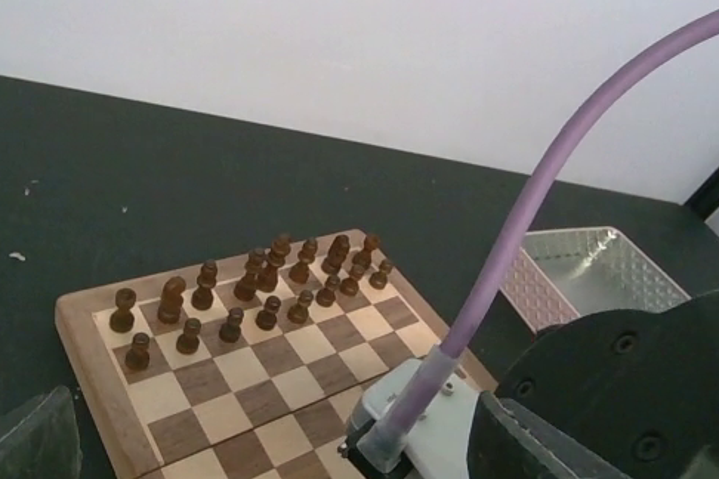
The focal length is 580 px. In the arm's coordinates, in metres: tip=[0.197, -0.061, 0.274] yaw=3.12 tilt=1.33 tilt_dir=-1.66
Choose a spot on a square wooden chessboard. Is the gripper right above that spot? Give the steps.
Square wooden chessboard: at (222, 435)
Spot straight below the gripper: below the image
Error right in the image ≈ 0.035 m
Error up in the image ≈ 0.143 m
Image right, in the arm's axes = (cos(yaw), sin(yaw)) = (cos(3.12), sin(3.12)) = (-1.000, 0.022)
Image up, in the arm's axes = (-sin(yaw), cos(yaw)) = (-0.022, -1.000)
Move = error right * image right + error up * image up = 0.035 * (-1.000, 0.022) + 0.143 * (-0.022, -1.000) = (-0.038, -0.142) m
New position = tip + move = (0.197, -0.061) + (-0.038, -0.142) = (0.159, -0.203) m
Distance to move = sqrt((-0.038)^2 + (-0.142)^2) = 0.147 m
Lined up (within 0.02 m)? 0.147 >= 0.02, so no
